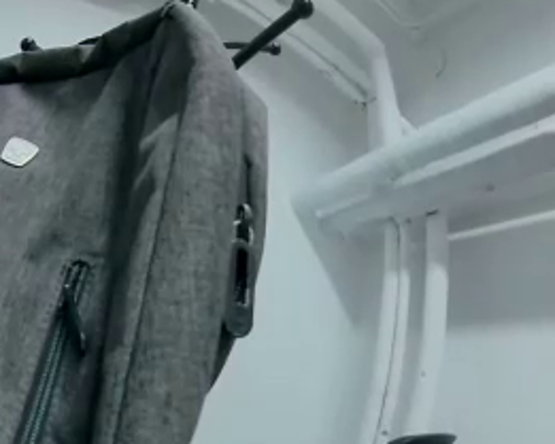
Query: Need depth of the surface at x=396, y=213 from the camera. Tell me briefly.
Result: About 1.54 m.
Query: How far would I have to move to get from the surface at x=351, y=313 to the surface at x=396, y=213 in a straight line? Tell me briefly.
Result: 0.57 m
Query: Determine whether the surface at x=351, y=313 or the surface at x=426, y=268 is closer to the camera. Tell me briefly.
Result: Looks like the surface at x=426, y=268.
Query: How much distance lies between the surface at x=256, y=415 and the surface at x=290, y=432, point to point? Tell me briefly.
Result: 0.22 m
